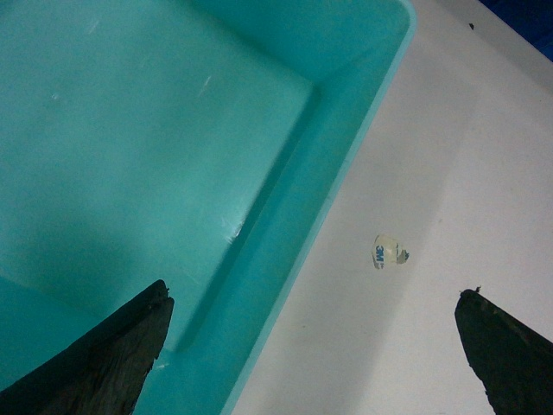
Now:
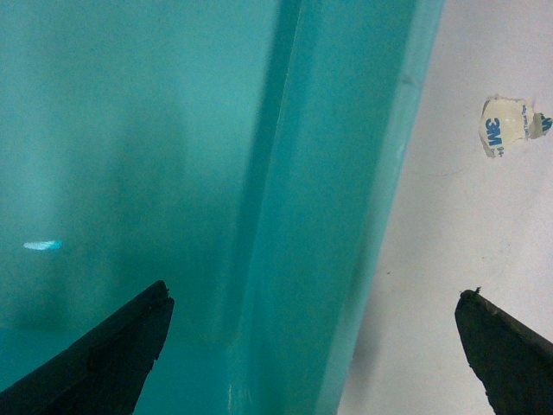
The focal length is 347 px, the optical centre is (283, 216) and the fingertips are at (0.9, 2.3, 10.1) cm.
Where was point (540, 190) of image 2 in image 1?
[400, 295]
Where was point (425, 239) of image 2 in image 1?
[331, 309]
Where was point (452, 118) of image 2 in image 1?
[358, 240]
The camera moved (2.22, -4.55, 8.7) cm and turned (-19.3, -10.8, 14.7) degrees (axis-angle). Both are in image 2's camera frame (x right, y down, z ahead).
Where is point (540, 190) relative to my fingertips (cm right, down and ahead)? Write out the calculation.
Match in image 1: (400, 295)
Lens distortion: small
With the camera's turn undone = (400, 295) rotated by (19.3, 10.8, -14.7) degrees = (480, 135)
Disparity in x = 480 - 540 = -60 px
Pixels from centre = 480 - 283 = 197 px
Depth = (focal length × move right - pixels from centre × move ahead) / disparity = (347 × 2.22 - 197 × 8.7) / (-60) = (770.34 - 1713.9) / (-60) = -943.56 / (-60) = 15.7 cm
Right of the camera = (x - centre x) × depth / focal length = (540 - 283) × 15.7 / 347 = 11.6 cm
Down from the camera = (y - centre y) × depth / focal length = (190 - 216) × 15.7 / 347 = -1.2 cm
Offset = (right, down, depth) - fingertips = (11.6, -1.2, 15.7) - (0.9, 2.3, 10.1) = (10.7, -3.5, 5.6) cm
Would closing now pinch that exact spot? no
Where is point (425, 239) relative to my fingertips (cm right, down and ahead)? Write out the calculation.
Match in image 1: (331, 309)
Lens distortion: small
With the camera's turn undone = (331, 309) rotated by (19.3, 10.8, -14.7) degrees = (406, 168)
Disparity in y = 168 - 239 = -71 px
Pixels from centre = 168 - 216 = -48 px
Depth = (focal length × move down - pixels from centre × move ahead) / disparity = (347 × (-4.55) - (-48) × 8.7) / (-71) = (-1578.85 - (-417.6)) / (-71) = -1161.25 / (-71) = 16.4 cm
Right of the camera = (x - centre x) × depth / focal length = (425 - 283) × 16.4 / 347 = 6.7 cm
Down from the camera = (y - centre y) × depth / focal length = (239 - 216) × 16.4 / 347 = 1.1 cm
Offset = (right, down, depth) - fingertips = (6.7, 1.1, 16.4) - (0.9, 2.3, 10.1) = (5.8, -1.2, 6.3) cm
Would closing now pinch that exact spot? no
